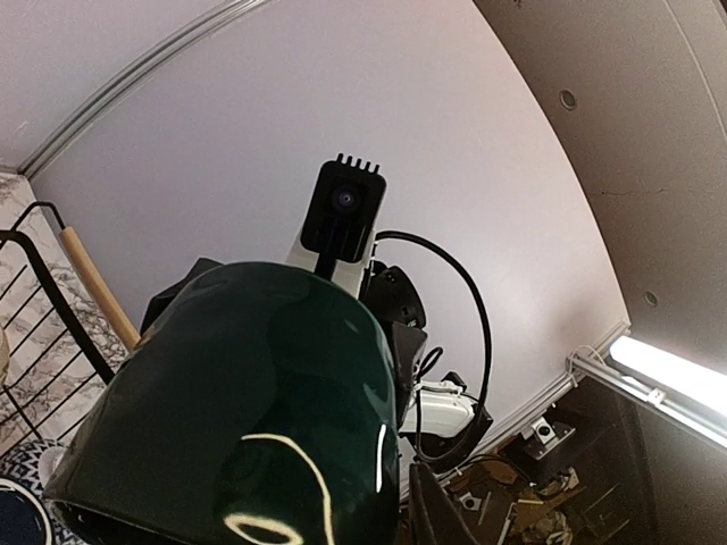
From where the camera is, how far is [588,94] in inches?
64.36

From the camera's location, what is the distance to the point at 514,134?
695mm

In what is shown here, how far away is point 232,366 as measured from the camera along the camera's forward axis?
0.08m

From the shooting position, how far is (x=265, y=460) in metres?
0.06

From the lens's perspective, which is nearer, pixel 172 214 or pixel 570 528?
pixel 172 214

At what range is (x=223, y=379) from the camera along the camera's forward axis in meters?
0.07

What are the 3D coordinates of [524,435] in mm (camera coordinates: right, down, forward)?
(356, 360, 791)

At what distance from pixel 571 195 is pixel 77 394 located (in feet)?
3.15

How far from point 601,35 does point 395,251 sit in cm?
164.3

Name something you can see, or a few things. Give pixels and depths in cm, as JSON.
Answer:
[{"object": "mug", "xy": [226, 409], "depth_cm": 6.8}]

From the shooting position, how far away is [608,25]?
4.110ft

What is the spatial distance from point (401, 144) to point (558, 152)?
0.35 metres

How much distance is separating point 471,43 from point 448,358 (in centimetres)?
63.8

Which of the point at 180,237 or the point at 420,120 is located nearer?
the point at 180,237

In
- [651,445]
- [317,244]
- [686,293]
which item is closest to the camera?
[317,244]

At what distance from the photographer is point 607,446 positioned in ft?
9.95

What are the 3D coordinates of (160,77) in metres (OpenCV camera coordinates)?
(-0.387, -0.373, 0.567)

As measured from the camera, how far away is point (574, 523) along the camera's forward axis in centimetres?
308.8
